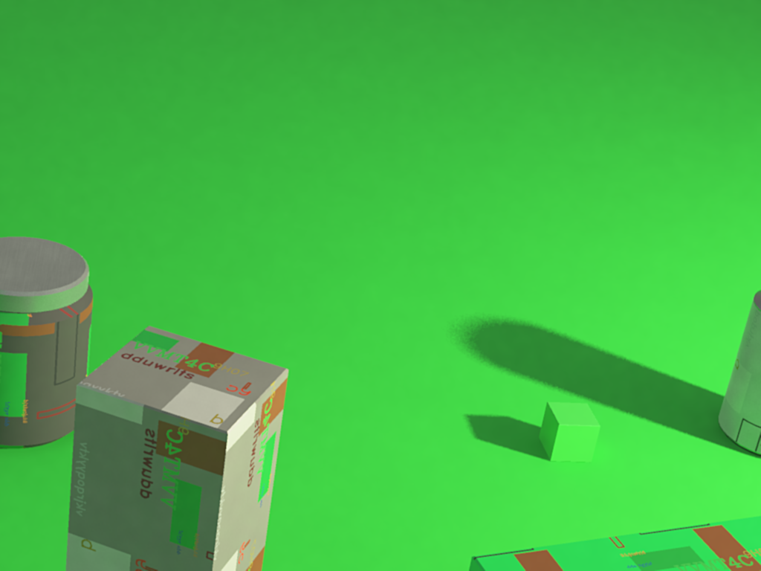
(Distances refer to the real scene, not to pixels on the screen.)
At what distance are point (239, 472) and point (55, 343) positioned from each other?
0.975 feet

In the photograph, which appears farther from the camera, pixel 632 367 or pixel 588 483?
pixel 632 367

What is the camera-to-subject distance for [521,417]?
3.322 feet

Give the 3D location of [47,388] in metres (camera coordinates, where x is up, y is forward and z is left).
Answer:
(-0.064, 0.868, 0.207)

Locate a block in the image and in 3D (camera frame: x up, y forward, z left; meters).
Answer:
(569, 432), at (-0.100, 0.956, -0.129)

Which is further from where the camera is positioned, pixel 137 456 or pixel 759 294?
pixel 759 294

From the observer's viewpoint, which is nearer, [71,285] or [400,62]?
[71,285]

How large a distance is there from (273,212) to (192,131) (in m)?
0.205

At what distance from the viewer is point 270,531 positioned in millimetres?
846

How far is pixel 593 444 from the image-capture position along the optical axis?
37.97 inches

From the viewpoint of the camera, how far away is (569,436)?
0.958 m

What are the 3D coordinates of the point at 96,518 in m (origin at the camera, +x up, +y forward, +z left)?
(-0.102, 0.610, 0.124)

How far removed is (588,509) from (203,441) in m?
0.410

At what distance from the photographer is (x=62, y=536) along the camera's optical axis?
32.00 inches

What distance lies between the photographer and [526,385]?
1.057m

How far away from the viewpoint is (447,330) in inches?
44.06

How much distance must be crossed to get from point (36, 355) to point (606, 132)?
0.937 m

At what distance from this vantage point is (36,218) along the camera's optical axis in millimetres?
1194
